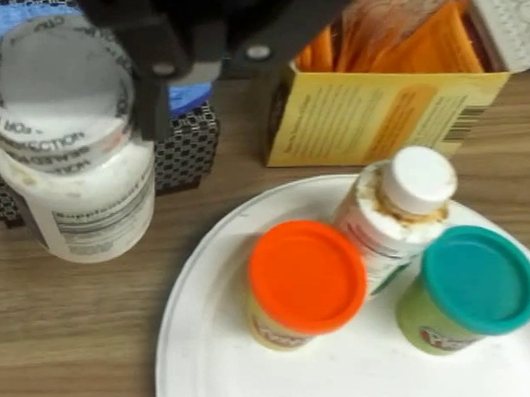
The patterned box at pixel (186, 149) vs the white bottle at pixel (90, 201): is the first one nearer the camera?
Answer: no
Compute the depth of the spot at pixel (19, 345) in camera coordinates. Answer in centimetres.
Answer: 29.0 centimetres
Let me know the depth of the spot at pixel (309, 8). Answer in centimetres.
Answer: 10.6 centimetres
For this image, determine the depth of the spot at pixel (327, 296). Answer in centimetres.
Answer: 27.9 centimetres
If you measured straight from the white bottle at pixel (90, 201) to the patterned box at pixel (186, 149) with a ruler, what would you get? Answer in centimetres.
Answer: 15.1 centimetres
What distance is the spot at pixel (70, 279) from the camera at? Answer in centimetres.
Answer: 31.3 centimetres
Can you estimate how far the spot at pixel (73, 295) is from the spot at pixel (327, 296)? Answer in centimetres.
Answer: 12.7 centimetres
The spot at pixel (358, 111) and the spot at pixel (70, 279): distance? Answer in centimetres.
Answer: 17.3 centimetres
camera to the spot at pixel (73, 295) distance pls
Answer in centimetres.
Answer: 30.9 centimetres
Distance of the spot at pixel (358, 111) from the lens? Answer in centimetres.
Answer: 34.0 centimetres
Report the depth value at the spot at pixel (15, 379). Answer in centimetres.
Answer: 28.2 centimetres
